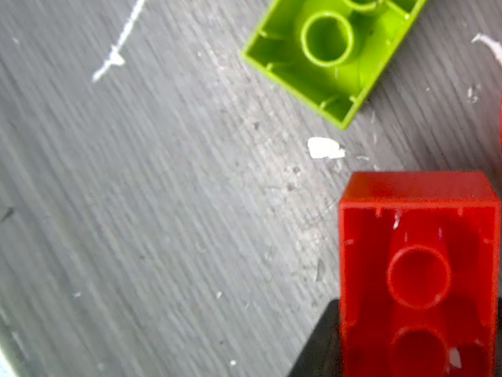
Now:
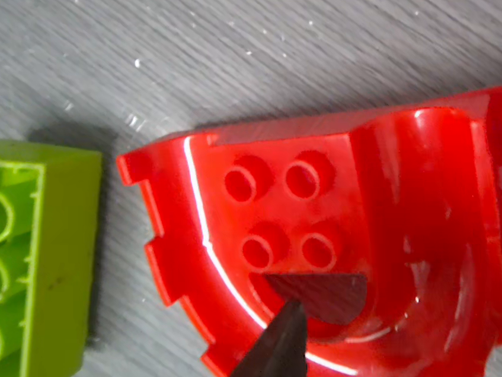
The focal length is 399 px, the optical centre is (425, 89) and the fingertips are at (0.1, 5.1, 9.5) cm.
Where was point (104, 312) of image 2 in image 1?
[385, 82]
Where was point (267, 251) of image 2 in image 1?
out of view
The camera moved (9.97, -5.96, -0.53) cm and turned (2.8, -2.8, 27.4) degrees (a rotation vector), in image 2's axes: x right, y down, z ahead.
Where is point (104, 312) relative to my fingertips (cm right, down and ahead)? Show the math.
In image 1: (385, 82)
Lens distortion: small
Corrected for the turn = (385, 82) rotated by (-2.8, 2.8, -27.4) degrees = (410, 115)
Parallax in x = 410 - 104 = 306 px
Pixels from centre = 410 - 425 = -15 px
Depth = (focal length * move right - pixels from centre * move ahead) / parallax = (399 * 9.97 - (-15) * (-0.53)) / 306 = (3978.03 - 7.95) / 306 = 3970.08 / 306 = 13.0 cm
Right of the camera: about -10.5 cm
Down from the camera: about 6.8 cm
Offset = (right, down, depth) - fingertips = (-10.5, 6.8, 13.0) - (0.1, 5.1, 9.5) = (-10.6, 1.7, 3.5) cm
Is that point where the fingertips would close? no
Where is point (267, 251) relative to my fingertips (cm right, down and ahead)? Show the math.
In image 1: out of view, so can't triangulate
Estimated depth: about 9.4 cm
Right of the camera: about -3.7 cm
Down from the camera: about 3.5 cm
Offset = (right, down, depth) - fingertips = (-3.7, 3.5, 9.4) - (0.1, 5.1, 9.5) = (-3.8, -1.6, -0.1) cm
Is that point where the fingertips would close? maybe
